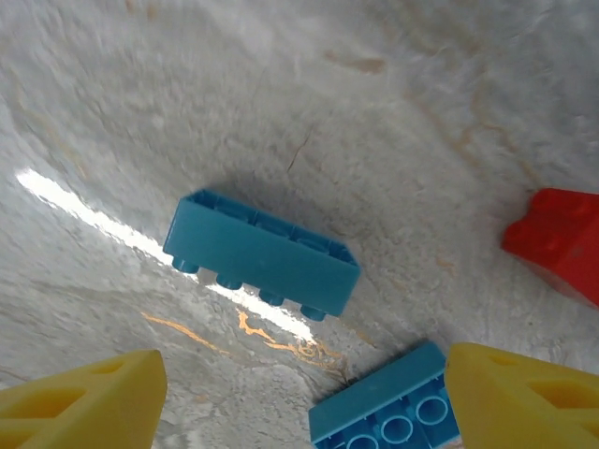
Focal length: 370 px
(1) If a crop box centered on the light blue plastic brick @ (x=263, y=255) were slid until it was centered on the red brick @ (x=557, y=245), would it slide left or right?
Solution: right
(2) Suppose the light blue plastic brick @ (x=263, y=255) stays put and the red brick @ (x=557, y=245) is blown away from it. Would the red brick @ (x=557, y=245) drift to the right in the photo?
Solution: yes
